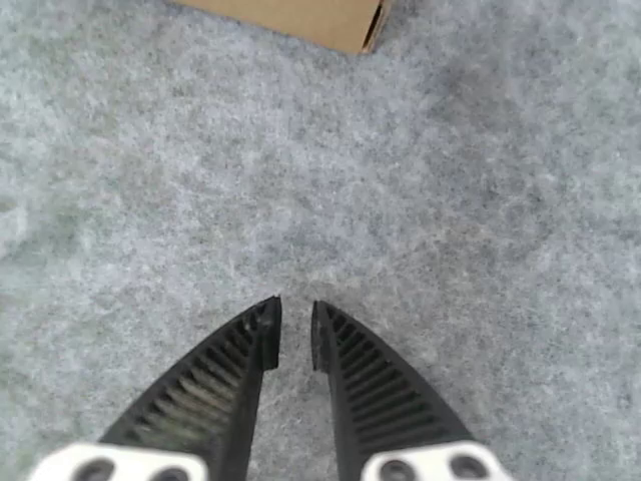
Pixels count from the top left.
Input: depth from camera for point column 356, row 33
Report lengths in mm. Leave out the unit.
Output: 135
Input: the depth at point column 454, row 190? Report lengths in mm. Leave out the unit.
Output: 146
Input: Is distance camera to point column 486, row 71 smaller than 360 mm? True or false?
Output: True
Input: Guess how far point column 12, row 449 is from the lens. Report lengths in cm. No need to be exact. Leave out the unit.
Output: 13
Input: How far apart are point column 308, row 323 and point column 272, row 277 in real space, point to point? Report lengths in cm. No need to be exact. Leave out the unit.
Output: 2
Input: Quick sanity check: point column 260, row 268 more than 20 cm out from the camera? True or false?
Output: False
